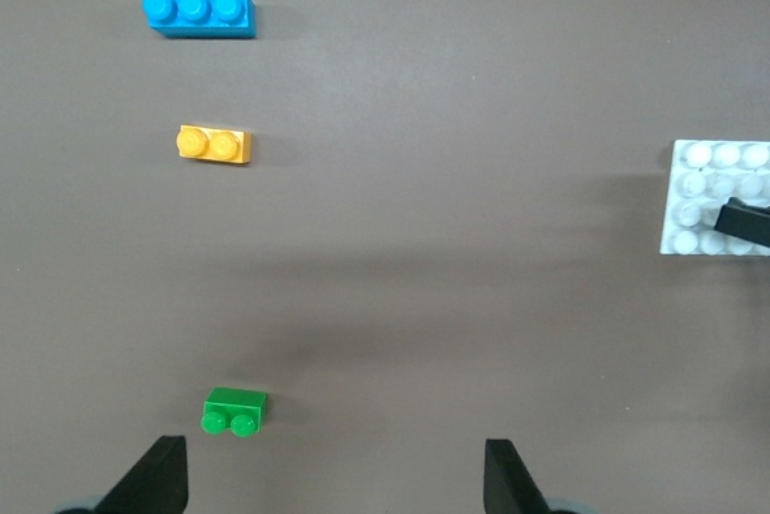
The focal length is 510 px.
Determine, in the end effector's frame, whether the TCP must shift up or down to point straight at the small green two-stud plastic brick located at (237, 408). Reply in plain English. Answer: The gripper should go down.
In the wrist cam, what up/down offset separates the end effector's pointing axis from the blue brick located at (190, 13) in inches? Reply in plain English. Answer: Jog 10.1 inches up.
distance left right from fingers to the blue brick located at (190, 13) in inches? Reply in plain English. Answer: Something like 6.1 inches to the left.
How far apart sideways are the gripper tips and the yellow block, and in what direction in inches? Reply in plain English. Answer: Maybe 5.9 inches to the left.
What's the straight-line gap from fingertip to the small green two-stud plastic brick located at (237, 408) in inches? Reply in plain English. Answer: It's 16.7 inches.
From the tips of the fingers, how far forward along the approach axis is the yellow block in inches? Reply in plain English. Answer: 13.2 inches.
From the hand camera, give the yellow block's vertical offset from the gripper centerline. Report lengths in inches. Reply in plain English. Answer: Jog 5.6 inches up.
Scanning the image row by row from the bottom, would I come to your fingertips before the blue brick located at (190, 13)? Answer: Yes.
